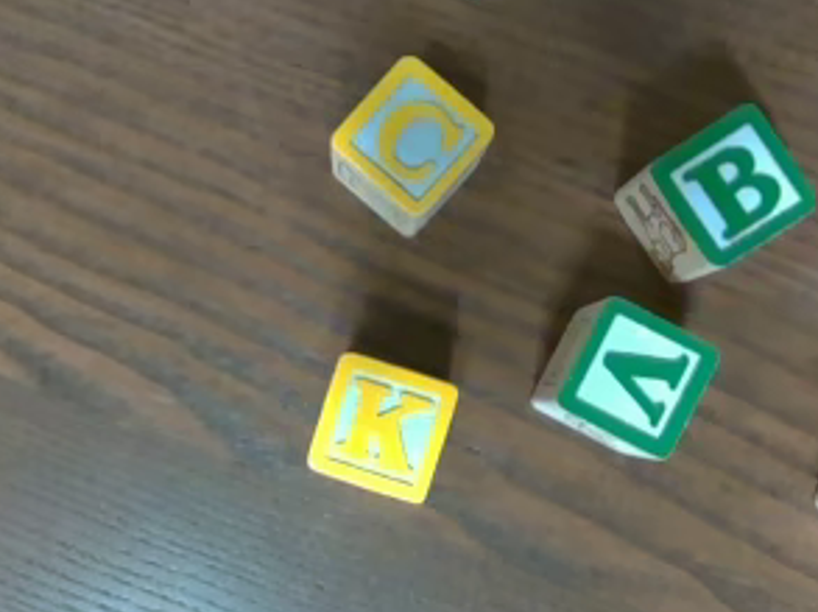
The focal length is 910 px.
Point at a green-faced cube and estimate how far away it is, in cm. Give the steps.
Location: (721, 194)
Opposite edges: (681, 147), (749, 253)
Size in the image = √((749 − 681)² + (253 − 147)²) = 126 px
Physical size ≈ 3.0 cm
Distance from the camera = focal length × physical size / size in the image = 910 × 3.0 / 126 = 21.7 cm
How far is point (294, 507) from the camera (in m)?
0.25
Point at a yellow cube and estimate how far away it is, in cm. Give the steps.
Location: (386, 409)
Opposite edges: (363, 488), (402, 368)
Size in the image = √((402 − 363)² + (488 − 368)²) = 126 px
Physical size ≈ 3.0 cm
Distance from the camera = focal length × physical size / size in the image = 910 × 3.0 / 126 = 21.7 cm
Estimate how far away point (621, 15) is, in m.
0.25
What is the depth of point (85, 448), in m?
0.26
